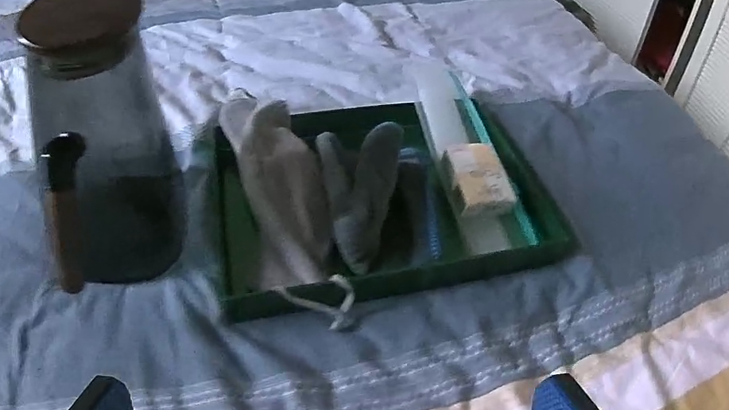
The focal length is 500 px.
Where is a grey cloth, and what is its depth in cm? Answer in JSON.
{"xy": [282, 184], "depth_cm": 46.3}
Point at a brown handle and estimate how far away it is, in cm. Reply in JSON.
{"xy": [61, 205], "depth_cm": 31.2}
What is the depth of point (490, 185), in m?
0.479
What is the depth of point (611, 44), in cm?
150.3
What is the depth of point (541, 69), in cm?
69.9
